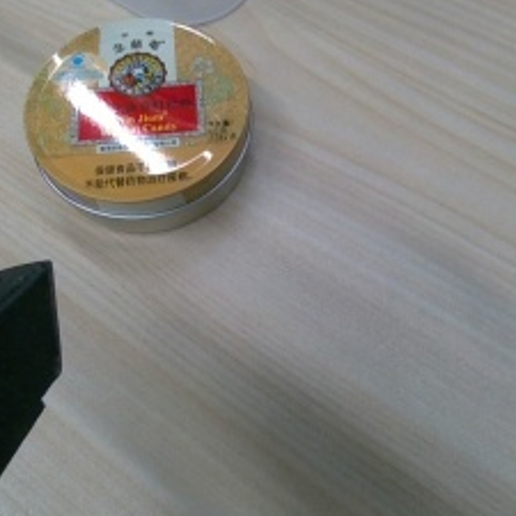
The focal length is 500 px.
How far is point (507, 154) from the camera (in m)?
0.174
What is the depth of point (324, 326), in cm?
15.0
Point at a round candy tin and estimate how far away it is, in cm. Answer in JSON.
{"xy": [136, 111], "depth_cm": 15.2}
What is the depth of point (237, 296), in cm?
15.4
